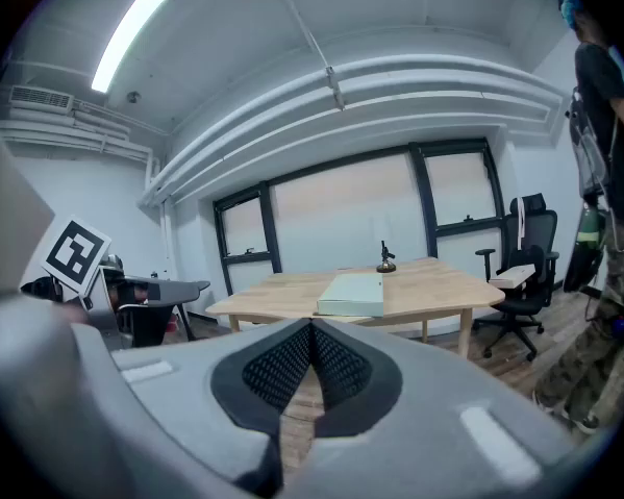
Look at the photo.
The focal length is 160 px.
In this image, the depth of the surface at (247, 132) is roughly 1.10 m.
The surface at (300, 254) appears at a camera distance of 1.82 m.
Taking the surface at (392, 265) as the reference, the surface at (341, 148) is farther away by 0.32 m.
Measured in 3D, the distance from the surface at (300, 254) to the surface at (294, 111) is 1.40 m.
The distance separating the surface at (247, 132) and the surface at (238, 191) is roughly 0.98 m.
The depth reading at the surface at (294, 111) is 0.96 m.
